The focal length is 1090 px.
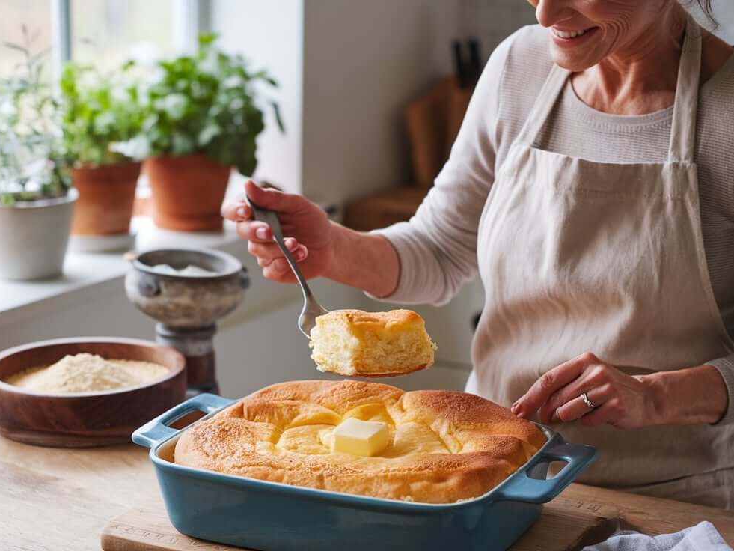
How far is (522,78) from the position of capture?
63.8 inches

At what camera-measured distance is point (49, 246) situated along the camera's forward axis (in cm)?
211

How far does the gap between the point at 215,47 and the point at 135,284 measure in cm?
102

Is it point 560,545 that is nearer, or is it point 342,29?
point 560,545

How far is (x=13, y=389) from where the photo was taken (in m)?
1.52

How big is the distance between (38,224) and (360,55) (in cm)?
117

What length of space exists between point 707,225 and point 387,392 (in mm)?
482

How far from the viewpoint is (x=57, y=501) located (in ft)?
4.51

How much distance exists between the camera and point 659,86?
1512mm

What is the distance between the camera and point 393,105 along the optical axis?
3169 millimetres

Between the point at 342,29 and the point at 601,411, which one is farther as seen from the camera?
the point at 342,29

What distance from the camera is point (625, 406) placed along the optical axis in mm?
1303

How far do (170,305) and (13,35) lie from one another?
928 mm

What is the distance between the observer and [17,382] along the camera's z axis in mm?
1616

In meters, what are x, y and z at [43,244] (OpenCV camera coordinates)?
(-0.62, -0.06, 2.09)

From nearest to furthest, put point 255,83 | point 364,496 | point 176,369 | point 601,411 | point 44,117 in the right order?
point 364,496, point 601,411, point 176,369, point 44,117, point 255,83

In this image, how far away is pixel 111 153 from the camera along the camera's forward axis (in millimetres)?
2370

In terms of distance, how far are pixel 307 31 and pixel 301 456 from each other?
1717 millimetres

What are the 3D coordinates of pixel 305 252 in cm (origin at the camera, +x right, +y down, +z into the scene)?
(-8, -3, 144)

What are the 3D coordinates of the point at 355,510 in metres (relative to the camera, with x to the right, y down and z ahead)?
(-0.01, 0.24, 1.10)

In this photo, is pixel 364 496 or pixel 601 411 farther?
pixel 601 411

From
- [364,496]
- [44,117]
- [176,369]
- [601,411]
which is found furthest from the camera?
[44,117]

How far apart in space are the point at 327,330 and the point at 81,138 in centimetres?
119
